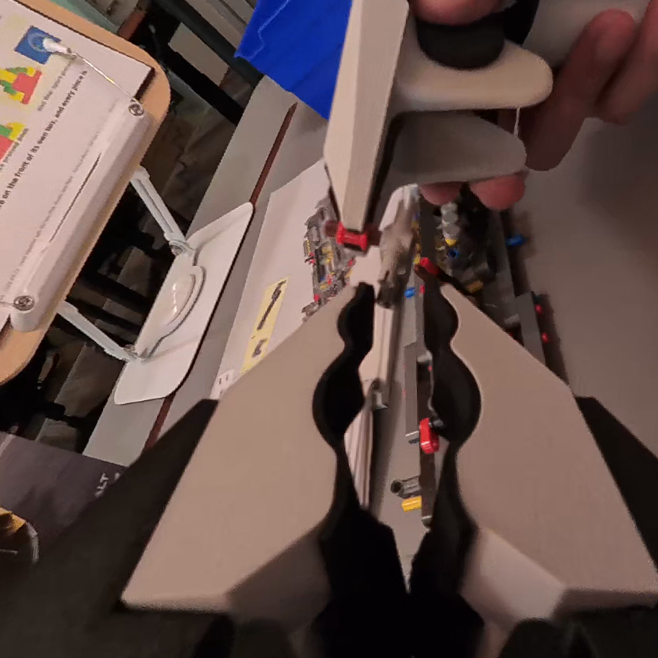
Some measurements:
- Which lies at a shorter distance from the camera: the spot at pixel (568,164) or the red pin seen at (354,238)? Tell me briefly.
- The closer one is the red pin seen at (354,238).
- Of the two, the spot at pixel (632,59) and the spot at pixel (374,469), which is closest to the camera? Tell me briefly.
- The spot at pixel (632,59), by the look of it.
- Looking at this photo, what's the depth of the spot at pixel (413,620)? Tell me briefly.
- Maybe 0.198 m.
